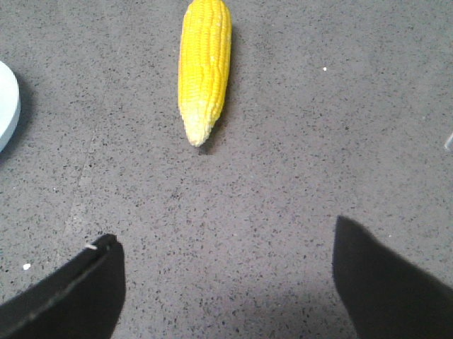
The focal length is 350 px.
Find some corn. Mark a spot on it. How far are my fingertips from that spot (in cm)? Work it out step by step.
Where the fingertips would meet: pixel (233, 256), depth ≈ 11.7 cm
Corn: pixel (204, 67), depth ≈ 31.4 cm
Ahead = object depth - fingertip depth = 31.4 - 11.7 = 19.7 cm
Right of the fingertips ≈ -2.1 cm
Down from the fingertips ≈ -11.7 cm
Total distance = sqrt(ahead^2 + right^2 + down^2) = sqrt(19.7^2 + (-2.1)^2 + (-11.7)^2) = 23.0 cm
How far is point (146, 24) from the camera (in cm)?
42.0
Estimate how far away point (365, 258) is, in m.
0.09
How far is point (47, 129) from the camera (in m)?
0.33
